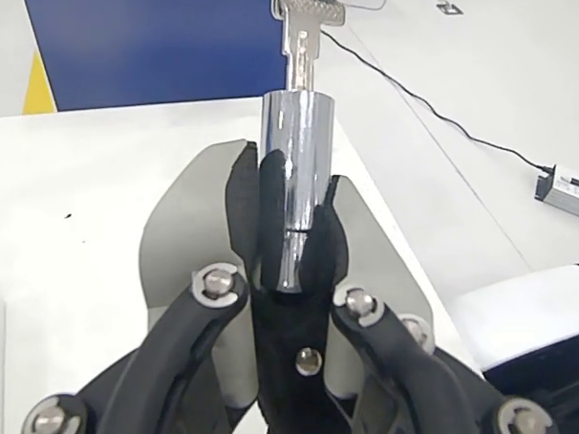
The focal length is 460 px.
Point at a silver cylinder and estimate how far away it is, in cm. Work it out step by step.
Position in the image: (295, 118)
Opposite edges: (287, 290), (299, 89)
Size in pixels = √((299 − 287)² + (290 − 89)²) = 201 px
True size ≈ 5.0 cm
Depth = focal length × true size / size in pixels = 460 × 5.0 / 201 = 11.4 cm
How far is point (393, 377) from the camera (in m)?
0.07
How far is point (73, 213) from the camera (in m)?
0.49
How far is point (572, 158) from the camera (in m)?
1.70
